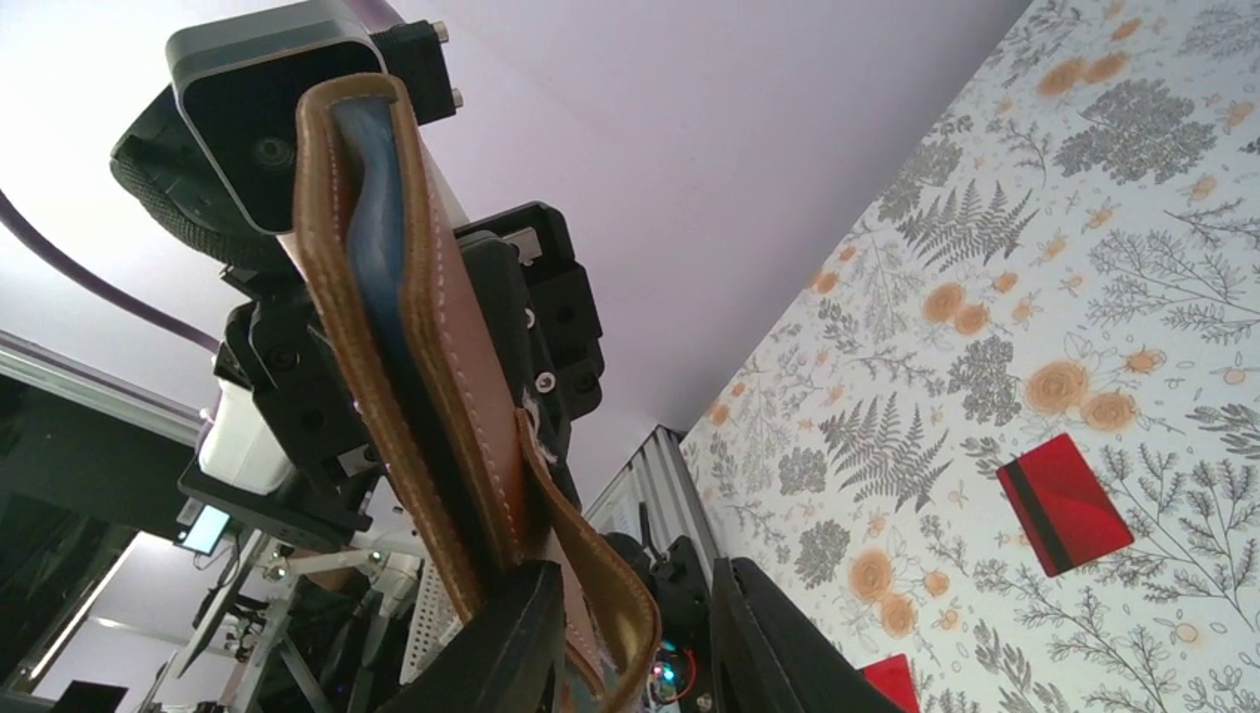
| the red card at column 1069, row 519 real-world length | 7.9 cm |
| camera proximity the wallet at column 452, row 427 vs the red card at column 1069, row 519 | the wallet |
| Euclidean distance the red card at column 1069, row 519 to the wallet at column 452, row 427 | 44.8 cm |
